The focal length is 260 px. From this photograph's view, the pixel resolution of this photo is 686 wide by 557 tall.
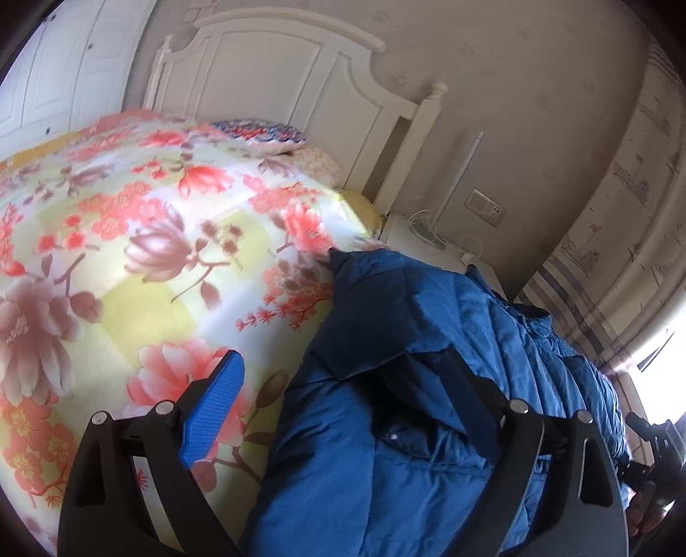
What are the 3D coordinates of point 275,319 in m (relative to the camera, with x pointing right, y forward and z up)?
(-0.051, 0.197, -0.029)

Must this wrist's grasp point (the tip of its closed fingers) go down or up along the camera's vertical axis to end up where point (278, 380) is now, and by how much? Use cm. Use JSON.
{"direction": "down", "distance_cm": 2.9}

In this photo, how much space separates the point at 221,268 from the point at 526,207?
3.726 ft

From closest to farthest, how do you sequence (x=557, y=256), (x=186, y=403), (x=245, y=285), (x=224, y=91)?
(x=186, y=403) < (x=245, y=285) < (x=557, y=256) < (x=224, y=91)

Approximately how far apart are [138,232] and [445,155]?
1009 millimetres

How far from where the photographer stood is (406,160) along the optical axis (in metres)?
0.892

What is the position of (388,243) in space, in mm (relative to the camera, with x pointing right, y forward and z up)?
(136, 771, 113)

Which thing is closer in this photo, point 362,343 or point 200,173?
point 362,343

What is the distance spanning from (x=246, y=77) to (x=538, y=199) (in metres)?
1.344

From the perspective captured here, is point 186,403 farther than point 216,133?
No

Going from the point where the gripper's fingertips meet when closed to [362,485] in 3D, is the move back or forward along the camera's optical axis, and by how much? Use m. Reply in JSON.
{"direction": "back", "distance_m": 0.027}

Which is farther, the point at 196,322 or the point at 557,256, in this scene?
the point at 557,256

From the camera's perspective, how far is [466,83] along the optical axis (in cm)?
70.2

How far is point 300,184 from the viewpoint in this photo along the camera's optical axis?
0.329 m

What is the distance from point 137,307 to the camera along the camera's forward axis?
12.4 cm

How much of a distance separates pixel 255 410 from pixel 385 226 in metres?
0.824

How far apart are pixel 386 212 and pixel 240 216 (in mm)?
850

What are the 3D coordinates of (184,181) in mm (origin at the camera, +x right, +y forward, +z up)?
(-144, 198, 92)

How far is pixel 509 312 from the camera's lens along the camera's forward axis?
32.2 centimetres

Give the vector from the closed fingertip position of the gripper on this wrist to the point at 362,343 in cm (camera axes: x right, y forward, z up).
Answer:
(1.2, 2.3, -0.2)

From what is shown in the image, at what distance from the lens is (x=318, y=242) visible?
299 millimetres

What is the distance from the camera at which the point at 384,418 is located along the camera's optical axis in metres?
0.139

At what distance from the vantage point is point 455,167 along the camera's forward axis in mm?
884

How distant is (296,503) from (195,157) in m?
0.309

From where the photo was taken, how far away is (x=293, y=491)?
9.1cm

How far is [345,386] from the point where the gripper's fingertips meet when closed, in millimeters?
29

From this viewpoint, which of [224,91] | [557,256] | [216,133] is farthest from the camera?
[224,91]
